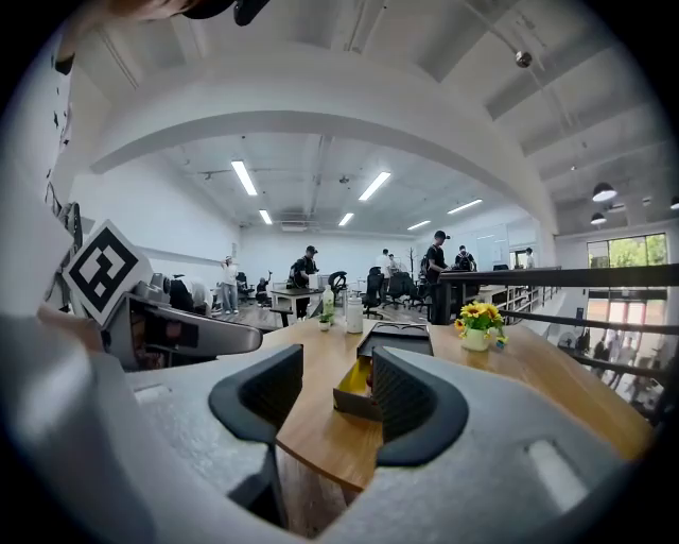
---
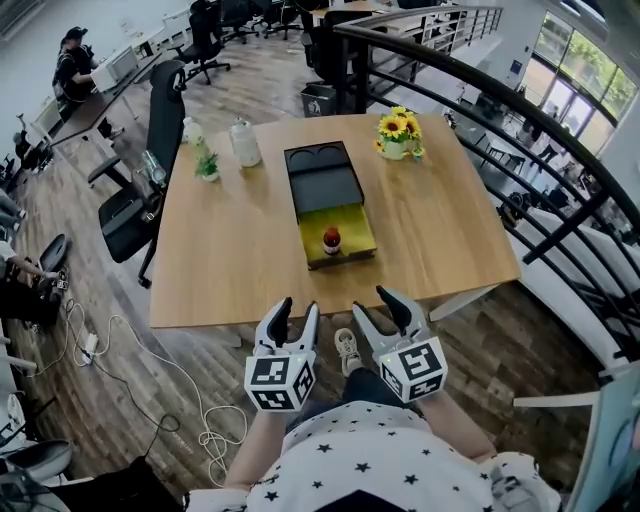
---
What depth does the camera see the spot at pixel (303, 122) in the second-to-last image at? 0.92 m
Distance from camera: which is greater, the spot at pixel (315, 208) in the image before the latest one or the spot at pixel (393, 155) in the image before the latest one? the spot at pixel (315, 208) in the image before the latest one
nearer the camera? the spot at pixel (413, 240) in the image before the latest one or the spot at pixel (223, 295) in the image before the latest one the spot at pixel (223, 295) in the image before the latest one
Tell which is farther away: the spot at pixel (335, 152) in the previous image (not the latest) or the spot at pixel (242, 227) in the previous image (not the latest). the spot at pixel (242, 227) in the previous image (not the latest)
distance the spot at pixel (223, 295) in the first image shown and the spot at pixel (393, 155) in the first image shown 5.57 m
